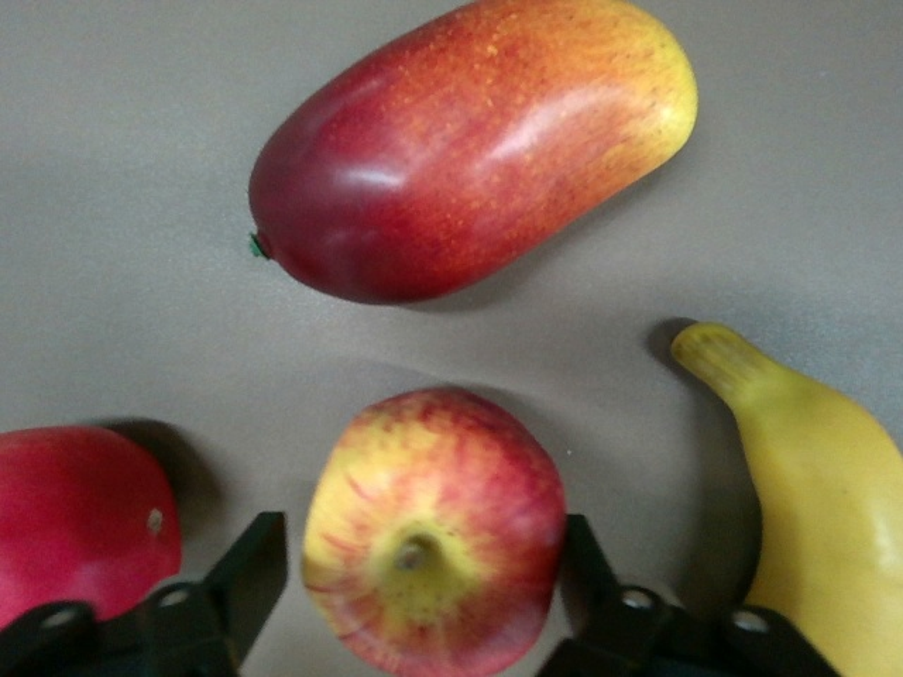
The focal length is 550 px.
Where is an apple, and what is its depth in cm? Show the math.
Position in the image: (433, 535)
Opposite edges: (309, 510), (558, 556)
Apparent span = √((558 − 309)² + (556 − 510)²) = 253 px
Physical span ≈ 6.2 cm
Depth = focal length × physical span / apparent span = 550 × 6.2 / 253 = 13.5 cm
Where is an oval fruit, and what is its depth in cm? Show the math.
Position in the image: (505, 116)
Opposite edges: (399, 39), (533, 246)
Apparent span = √((533 − 399)² + (246 − 39)²) = 247 px
Physical span ≈ 6.0 cm
Depth = focal length × physical span / apparent span = 550 × 6.0 / 247 = 13.4 cm
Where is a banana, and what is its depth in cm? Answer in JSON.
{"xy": [826, 466], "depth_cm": 14.8}
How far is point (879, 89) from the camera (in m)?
0.17
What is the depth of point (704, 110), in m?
0.17
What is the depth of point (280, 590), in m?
0.15
